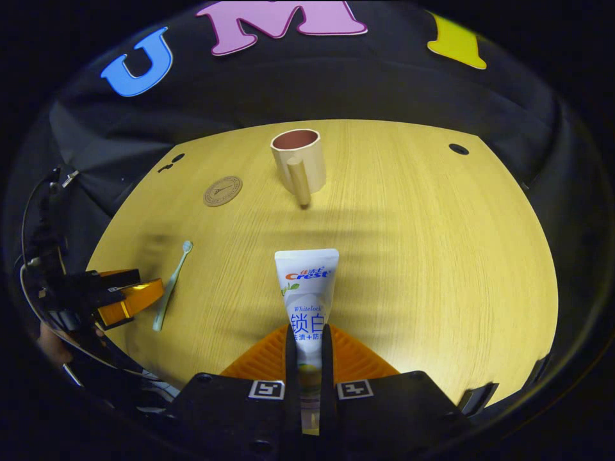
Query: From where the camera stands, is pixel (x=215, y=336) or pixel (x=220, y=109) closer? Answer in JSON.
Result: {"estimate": "pixel (x=215, y=336)"}
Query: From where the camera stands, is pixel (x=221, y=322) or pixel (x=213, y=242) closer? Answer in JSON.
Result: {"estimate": "pixel (x=221, y=322)"}
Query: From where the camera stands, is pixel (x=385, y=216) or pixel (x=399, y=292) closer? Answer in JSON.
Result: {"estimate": "pixel (x=399, y=292)"}
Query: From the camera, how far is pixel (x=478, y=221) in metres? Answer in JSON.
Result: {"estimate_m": 0.257}
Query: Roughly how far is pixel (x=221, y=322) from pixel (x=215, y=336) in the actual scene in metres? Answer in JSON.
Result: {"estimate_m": 0.025}
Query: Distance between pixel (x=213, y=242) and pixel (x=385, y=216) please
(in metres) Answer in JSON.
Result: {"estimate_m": 0.278}
